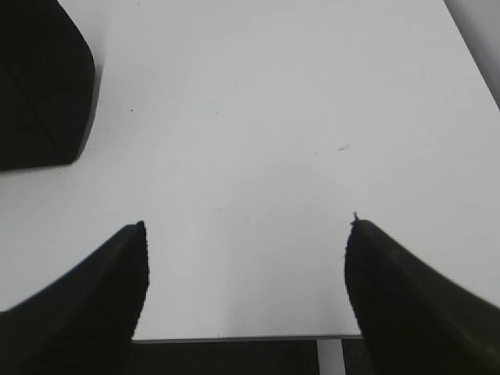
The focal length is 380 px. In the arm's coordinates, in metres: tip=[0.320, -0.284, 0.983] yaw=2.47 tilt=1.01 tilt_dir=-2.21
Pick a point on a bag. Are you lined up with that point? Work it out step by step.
Bag: at (35, 94)
Going straight down, the gripper lands at: (258, 355)
Offset right in the picture ≈ -0.186 m
Offset up in the picture ≈ 0.202 m
Picture right, in the arm's axes = (cos(yaw), sin(yaw)) = (cos(2.47), sin(2.47)) = (-0.783, 0.622)
Picture up, in the arm's axes = (-sin(yaw), cos(yaw)) = (-0.622, -0.783)
Move = offset right · picture right + offset up · picture up = -0.186 · (-0.783, 0.622) + 0.202 · (-0.622, -0.783) = (0.020, -0.274) m
New position = tip + move = (0.320, -0.284) + (0.020, -0.274) = (0.340, -0.558) m
Distance to move = √(0.020² + (-0.274)²) = 0.275 m
Lined up (within 0.02 m)? 0.275 ≥ 0.02, so no
